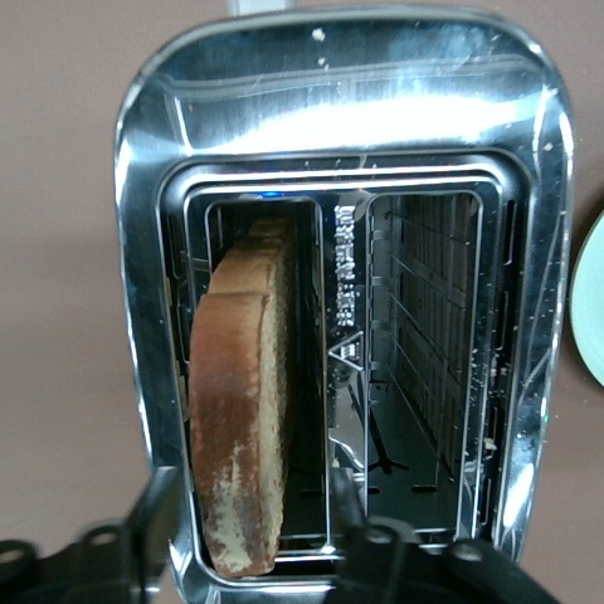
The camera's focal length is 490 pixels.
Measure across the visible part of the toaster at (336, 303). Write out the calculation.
Actual size ~ 14.9 cm
Edges: (127, 318), (564, 287)
Size in the image = sqrt((564 - 127)**2 + (318 - 287)**2) = 438 px
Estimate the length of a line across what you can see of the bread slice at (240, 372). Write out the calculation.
Actual size ~ 11.2 cm
Edges: (235, 575), (244, 238)
Size in the image = sqrt((244 - 235)**2 + (575 - 238)**2) = 337 px
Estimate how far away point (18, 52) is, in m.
0.305
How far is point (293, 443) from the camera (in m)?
0.198
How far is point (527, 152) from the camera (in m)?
0.151
